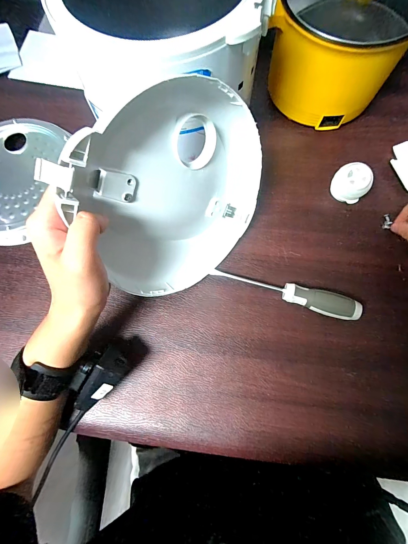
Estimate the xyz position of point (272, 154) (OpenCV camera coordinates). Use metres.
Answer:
(0.101, -0.173, 0.388)

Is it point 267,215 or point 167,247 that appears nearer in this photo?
point 167,247

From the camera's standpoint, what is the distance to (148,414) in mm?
302

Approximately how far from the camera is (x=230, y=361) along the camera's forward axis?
316 millimetres

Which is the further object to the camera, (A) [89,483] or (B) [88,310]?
(A) [89,483]

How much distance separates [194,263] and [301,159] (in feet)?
0.75

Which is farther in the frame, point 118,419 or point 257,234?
point 257,234

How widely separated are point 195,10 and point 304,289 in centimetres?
35.9

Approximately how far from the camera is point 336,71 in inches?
12.91

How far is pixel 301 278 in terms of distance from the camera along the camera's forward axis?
34.1cm

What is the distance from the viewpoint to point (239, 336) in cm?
32.3

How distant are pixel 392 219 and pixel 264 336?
234 millimetres

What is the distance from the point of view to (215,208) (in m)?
0.31

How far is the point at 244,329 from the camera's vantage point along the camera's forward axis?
1.068 feet

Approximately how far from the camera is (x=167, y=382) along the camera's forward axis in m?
0.31

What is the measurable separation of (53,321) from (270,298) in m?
0.24

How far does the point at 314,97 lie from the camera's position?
36.1 cm

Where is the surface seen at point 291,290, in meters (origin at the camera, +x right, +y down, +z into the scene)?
(0.104, 0.022, 0.314)

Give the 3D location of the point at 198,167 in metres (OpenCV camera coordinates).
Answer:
(-0.006, -0.105, 0.265)

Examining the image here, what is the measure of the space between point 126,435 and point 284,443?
0.18 m

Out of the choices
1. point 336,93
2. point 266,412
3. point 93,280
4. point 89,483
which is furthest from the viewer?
point 89,483

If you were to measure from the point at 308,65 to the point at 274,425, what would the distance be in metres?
0.44

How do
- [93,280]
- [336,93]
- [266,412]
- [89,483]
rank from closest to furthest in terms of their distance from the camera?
[93,280], [266,412], [336,93], [89,483]
